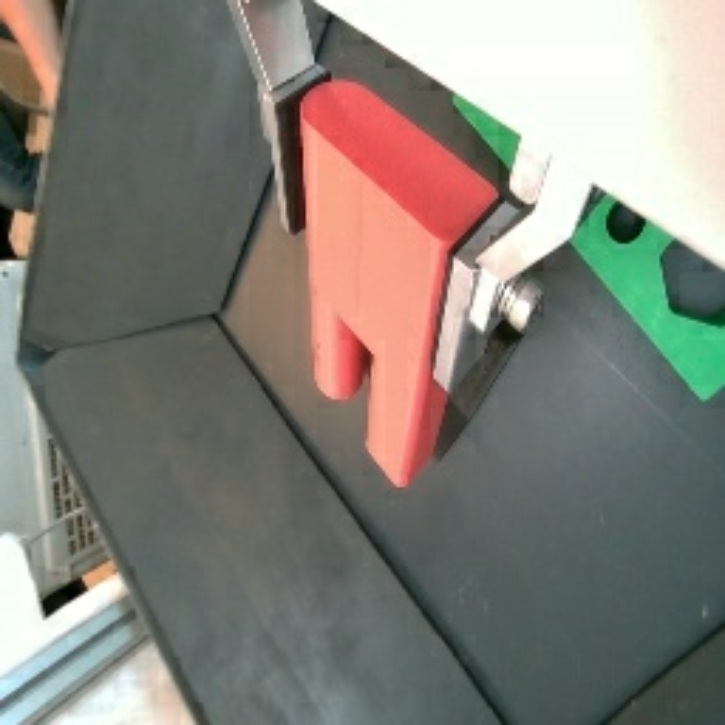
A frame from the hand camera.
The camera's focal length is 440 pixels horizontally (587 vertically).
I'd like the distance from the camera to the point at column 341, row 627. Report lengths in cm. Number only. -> 43.5
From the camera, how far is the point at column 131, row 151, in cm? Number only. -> 45.9
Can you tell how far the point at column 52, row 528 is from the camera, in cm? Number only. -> 79.7
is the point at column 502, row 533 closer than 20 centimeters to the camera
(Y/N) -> N
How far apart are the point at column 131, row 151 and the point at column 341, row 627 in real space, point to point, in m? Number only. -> 0.425
